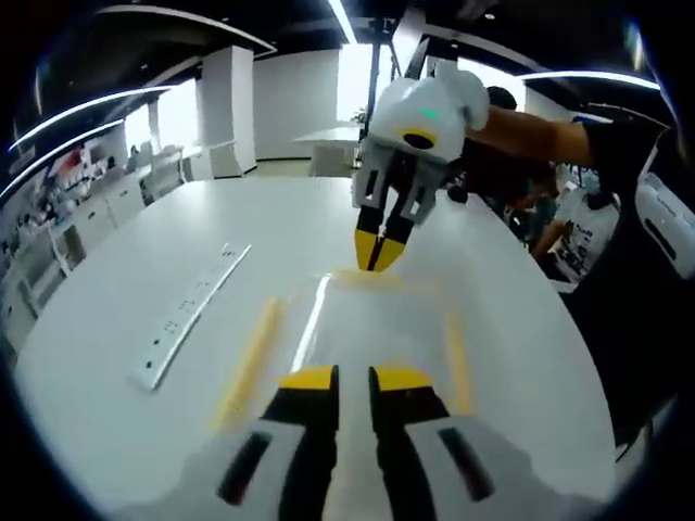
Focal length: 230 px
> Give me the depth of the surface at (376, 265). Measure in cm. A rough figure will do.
21 centimetres
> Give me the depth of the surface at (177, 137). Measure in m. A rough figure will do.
3.48 metres
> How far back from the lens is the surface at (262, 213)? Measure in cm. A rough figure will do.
50 centimetres
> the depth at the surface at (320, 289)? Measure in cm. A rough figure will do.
30 centimetres
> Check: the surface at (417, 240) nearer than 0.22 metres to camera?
Nope
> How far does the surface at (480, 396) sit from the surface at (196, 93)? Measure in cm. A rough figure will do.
582 centimetres
